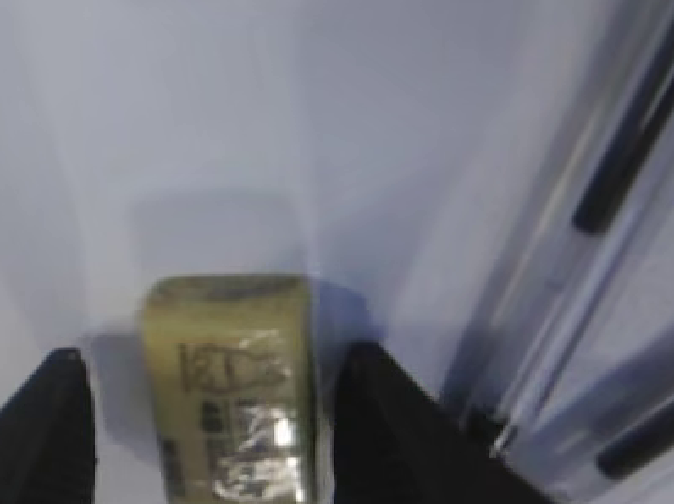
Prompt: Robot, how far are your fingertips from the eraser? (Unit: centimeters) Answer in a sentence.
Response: It's 1.0 cm.

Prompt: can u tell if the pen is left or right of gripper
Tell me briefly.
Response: Right for the pen.

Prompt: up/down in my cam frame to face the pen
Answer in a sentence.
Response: The answer is up.

